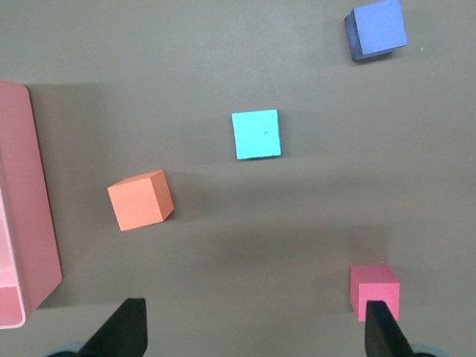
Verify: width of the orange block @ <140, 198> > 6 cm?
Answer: yes
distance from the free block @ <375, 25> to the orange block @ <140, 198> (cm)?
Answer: That's roughly 37.3 cm.
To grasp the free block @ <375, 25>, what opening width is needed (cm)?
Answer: Maybe 7.3 cm.
